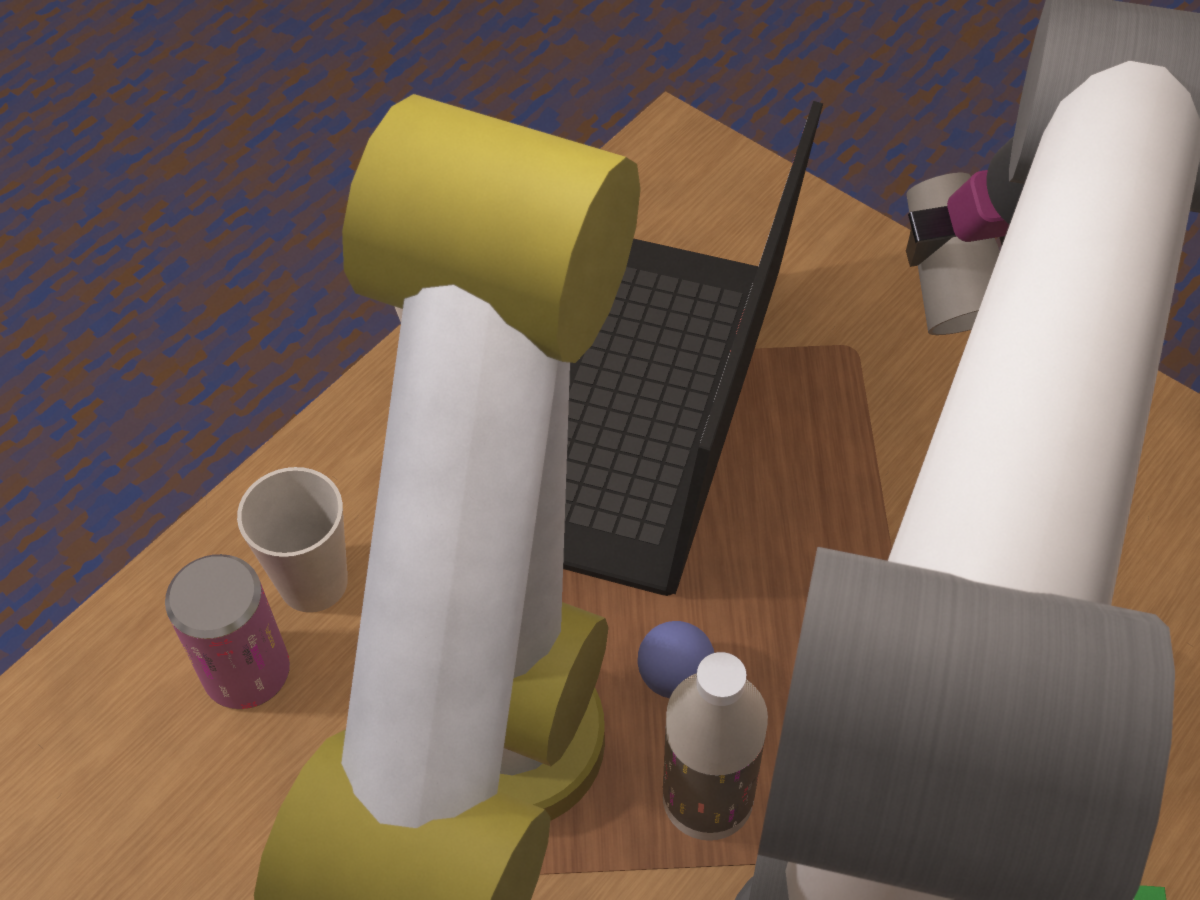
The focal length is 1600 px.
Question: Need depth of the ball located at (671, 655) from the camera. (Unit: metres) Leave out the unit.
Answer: 1.14

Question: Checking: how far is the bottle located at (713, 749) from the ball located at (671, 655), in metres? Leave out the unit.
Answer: 0.15

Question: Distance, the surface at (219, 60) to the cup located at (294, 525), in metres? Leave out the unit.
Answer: 1.64

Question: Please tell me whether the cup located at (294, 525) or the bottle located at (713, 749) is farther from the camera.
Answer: cup

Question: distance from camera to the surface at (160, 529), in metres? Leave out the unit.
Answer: 2.14

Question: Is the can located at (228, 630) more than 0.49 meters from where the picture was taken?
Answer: Yes.

